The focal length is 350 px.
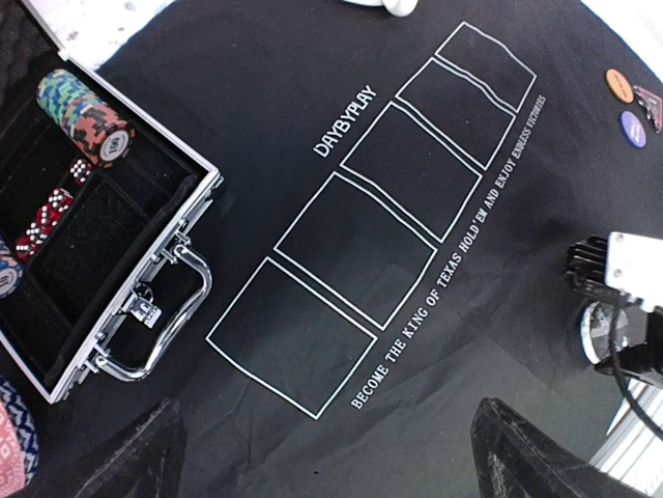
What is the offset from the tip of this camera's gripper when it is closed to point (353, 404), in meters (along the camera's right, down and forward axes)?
(0.017, 0.057, 0.130)

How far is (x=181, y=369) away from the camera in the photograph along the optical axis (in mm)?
217

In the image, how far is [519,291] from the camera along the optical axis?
0.815ft

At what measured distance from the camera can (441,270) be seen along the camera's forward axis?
0.246m

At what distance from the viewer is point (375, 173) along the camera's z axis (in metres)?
0.254

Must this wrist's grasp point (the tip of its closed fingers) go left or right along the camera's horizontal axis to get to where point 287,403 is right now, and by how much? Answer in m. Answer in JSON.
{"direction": "left", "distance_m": 0.028}

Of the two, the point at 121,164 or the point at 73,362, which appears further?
the point at 121,164

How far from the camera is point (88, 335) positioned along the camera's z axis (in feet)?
0.613

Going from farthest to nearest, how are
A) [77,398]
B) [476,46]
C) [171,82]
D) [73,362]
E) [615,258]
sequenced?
[476,46] → [171,82] → [77,398] → [73,362] → [615,258]

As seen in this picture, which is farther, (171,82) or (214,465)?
(171,82)

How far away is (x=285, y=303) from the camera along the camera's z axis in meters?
0.232

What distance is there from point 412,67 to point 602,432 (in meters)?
0.383

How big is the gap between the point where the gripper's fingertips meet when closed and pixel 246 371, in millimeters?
141

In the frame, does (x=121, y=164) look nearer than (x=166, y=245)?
No

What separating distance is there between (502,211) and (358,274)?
0.130 meters

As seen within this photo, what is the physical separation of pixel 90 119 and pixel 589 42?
554 millimetres

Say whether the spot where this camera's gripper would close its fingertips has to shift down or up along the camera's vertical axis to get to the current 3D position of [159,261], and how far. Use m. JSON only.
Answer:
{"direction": "up", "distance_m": 0.041}

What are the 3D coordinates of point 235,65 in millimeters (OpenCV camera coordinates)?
(-78, -149, 263)

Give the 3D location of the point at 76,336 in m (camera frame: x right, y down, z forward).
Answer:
(-0.162, 0.059, 0.182)

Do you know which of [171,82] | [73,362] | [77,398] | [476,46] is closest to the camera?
[73,362]

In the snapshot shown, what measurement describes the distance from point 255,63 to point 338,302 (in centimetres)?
20.3

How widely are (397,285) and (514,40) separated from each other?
0.973 ft

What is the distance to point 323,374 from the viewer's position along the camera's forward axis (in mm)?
226

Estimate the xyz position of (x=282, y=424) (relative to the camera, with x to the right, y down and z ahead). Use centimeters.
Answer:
(-3.1, 12.2, 21.7)

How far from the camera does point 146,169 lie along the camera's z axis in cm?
23.3

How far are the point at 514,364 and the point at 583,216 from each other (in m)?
0.153

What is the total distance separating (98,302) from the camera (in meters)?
0.186
